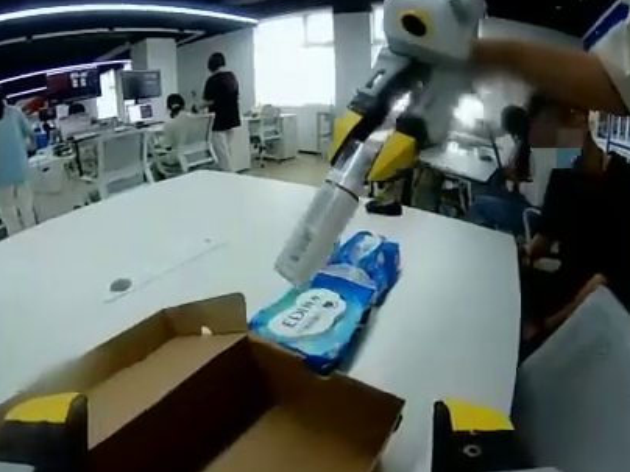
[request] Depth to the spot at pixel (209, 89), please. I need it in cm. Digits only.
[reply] 312.6
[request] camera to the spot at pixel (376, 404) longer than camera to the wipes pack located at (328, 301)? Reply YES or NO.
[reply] NO
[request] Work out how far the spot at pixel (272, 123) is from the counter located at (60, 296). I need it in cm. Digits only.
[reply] 442.1
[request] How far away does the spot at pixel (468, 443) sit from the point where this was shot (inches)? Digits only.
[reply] 3.0
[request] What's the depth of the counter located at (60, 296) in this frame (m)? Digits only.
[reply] 0.441
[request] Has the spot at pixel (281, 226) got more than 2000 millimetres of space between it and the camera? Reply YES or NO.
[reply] NO
